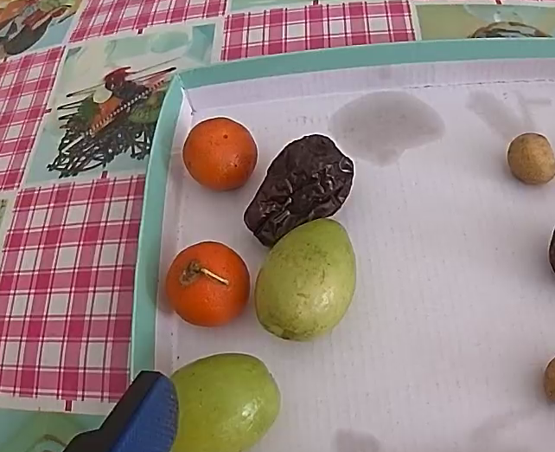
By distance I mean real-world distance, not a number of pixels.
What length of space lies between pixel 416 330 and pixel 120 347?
0.135 m

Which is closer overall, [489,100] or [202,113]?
[489,100]

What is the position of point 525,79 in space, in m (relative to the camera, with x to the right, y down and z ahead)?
(0.144, -0.088, 0.280)

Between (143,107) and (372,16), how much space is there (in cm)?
15.6

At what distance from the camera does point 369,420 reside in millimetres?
202

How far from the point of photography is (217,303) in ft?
0.697

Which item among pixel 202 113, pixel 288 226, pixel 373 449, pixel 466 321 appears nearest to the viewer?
pixel 373 449

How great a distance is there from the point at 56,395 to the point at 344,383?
0.137m

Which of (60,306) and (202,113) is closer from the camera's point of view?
(60,306)

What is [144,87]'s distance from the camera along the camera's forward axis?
0.325 m

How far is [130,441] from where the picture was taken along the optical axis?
0.292 feet

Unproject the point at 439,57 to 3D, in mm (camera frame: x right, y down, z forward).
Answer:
(88, -94, 274)

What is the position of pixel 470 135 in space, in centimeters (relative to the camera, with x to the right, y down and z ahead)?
(10.1, -4.9, 26.5)

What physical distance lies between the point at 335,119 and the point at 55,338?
186 millimetres

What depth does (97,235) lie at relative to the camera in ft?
0.894

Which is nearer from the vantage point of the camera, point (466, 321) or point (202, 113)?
point (466, 321)

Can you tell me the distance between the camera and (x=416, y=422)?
19.8cm

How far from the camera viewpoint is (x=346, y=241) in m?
0.215

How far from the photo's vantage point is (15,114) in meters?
0.337

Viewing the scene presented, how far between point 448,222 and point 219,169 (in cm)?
11.2

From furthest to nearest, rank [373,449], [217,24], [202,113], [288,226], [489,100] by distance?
[217,24]
[202,113]
[489,100]
[288,226]
[373,449]

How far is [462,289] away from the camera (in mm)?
223

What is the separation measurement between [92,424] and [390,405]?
134 millimetres
